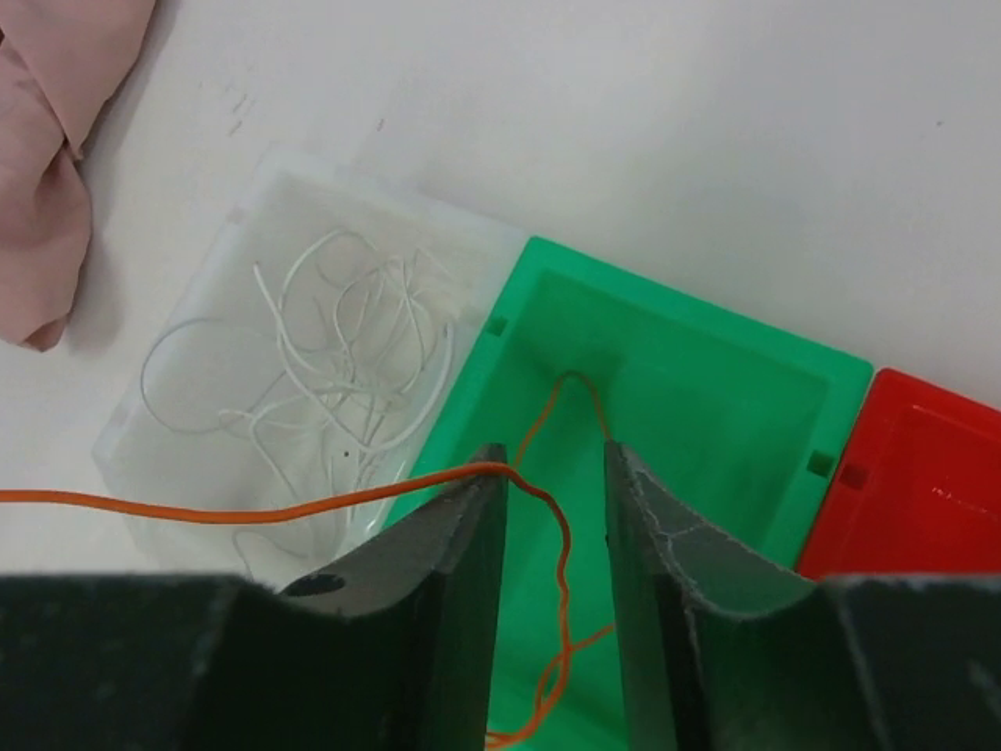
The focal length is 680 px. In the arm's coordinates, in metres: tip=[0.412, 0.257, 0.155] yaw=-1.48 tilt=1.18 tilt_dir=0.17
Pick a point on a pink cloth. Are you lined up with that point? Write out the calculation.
Pink cloth: at (13, 63)
Where the gripper would land if lowered straight down: (622, 510)
Error right in the picture ≈ -0.332 m
Error up in the picture ≈ 0.251 m
Picture right, in the arm's axes = (cos(yaw), sin(yaw)) = (cos(-1.48), sin(-1.48)) = (0.091, -0.996)
Picture up, in the arm's axes = (-sin(yaw), cos(yaw)) = (0.996, 0.091)
Move = error right × picture right + error up × picture up = -0.332 × (0.091, -0.996) + 0.251 × (0.996, 0.091) = (0.220, 0.354) m
Target = tip + move = (0.412, 0.257) + (0.220, 0.354) = (0.632, 0.611) m
Distance to move = √(0.220² + 0.354²) = 0.417 m
Lined up (within 0.02 m)? 0.417 ≥ 0.02, so no
